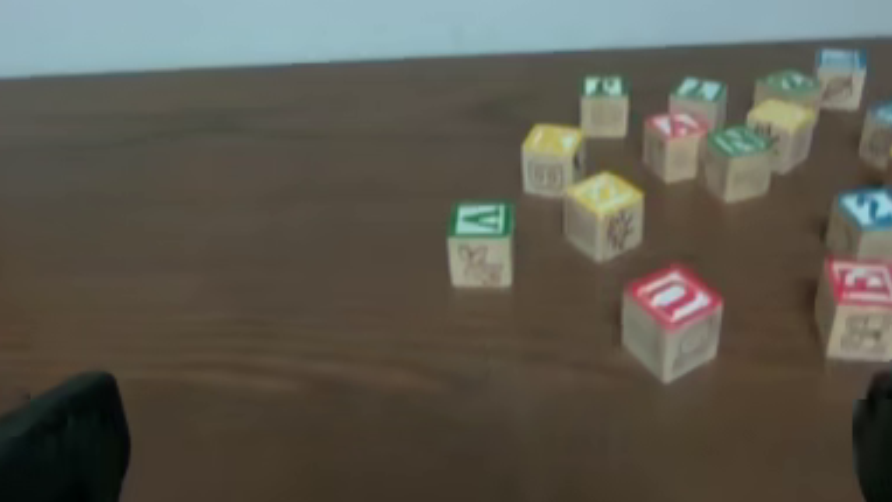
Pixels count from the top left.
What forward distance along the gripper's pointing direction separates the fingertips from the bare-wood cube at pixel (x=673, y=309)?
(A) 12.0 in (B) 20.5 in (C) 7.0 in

(C) 7.0 in

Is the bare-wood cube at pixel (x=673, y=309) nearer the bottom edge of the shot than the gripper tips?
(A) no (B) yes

(A) no

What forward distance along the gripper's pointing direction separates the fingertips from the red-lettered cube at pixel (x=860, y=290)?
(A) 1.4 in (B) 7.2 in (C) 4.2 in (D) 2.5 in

(B) 7.2 in

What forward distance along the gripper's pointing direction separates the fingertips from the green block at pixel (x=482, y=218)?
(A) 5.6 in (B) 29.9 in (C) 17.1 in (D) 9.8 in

(D) 9.8 in

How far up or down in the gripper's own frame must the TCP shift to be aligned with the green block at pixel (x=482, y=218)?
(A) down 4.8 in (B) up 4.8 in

(A) down 4.8 in

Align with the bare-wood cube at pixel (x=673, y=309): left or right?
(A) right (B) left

(A) right

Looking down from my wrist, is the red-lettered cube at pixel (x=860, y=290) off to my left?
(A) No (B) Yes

(A) No

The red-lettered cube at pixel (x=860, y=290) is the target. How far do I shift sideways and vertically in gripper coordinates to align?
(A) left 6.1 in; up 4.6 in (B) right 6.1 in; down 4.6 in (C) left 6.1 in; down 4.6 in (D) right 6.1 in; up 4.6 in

(B) right 6.1 in; down 4.6 in

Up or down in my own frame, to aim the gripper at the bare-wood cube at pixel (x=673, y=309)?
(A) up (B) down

(B) down

